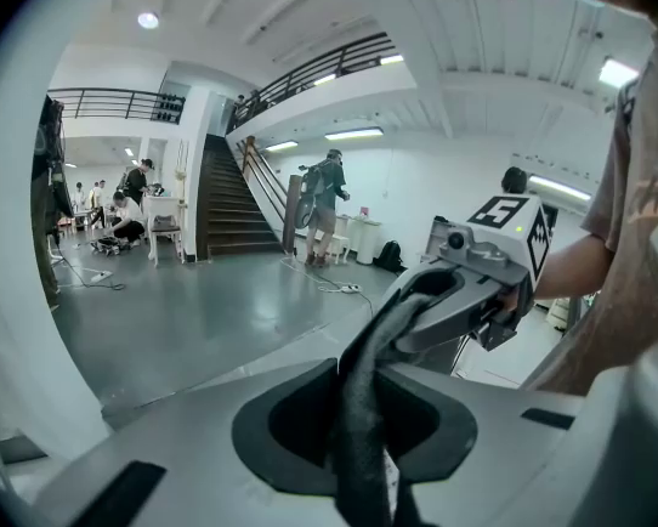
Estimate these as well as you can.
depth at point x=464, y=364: 1.29 m
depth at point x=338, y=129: 3.34 m
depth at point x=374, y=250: 3.33 m
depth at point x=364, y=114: 2.55 m
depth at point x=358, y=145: 3.36 m
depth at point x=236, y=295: 1.49 m
